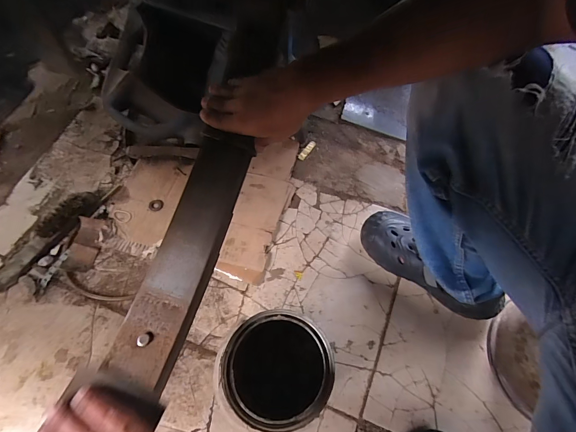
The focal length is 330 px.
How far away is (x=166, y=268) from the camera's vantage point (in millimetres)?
392

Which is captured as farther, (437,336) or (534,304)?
(437,336)

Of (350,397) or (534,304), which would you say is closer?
(534,304)

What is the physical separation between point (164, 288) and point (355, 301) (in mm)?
376

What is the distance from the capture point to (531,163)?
314 mm

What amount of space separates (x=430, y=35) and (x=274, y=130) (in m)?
0.176

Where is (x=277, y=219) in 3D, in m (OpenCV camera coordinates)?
(-0.022, 0.007, 0.703)

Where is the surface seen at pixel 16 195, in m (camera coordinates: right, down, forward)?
(-0.560, -0.042, 0.688)

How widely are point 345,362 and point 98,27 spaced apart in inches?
34.11

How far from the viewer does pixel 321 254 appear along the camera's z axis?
672mm

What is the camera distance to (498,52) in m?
0.283

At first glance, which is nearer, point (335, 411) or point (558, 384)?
point (558, 384)

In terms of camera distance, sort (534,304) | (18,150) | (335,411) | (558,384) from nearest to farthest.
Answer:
(558,384) → (534,304) → (335,411) → (18,150)

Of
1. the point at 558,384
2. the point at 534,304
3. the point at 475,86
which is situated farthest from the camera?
the point at 534,304

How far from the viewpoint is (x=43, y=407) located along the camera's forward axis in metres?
0.545

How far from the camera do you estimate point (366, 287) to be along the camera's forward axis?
638 millimetres

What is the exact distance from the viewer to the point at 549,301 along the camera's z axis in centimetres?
37.0

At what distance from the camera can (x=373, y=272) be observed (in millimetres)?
652

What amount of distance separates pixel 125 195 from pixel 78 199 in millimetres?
83

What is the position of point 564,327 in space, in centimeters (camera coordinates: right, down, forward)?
(30.7, 12.4, 35.5)

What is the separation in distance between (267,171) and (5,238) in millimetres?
538

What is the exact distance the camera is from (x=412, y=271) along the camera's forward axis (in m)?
0.603

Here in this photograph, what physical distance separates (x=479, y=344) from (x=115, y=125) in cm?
88.9
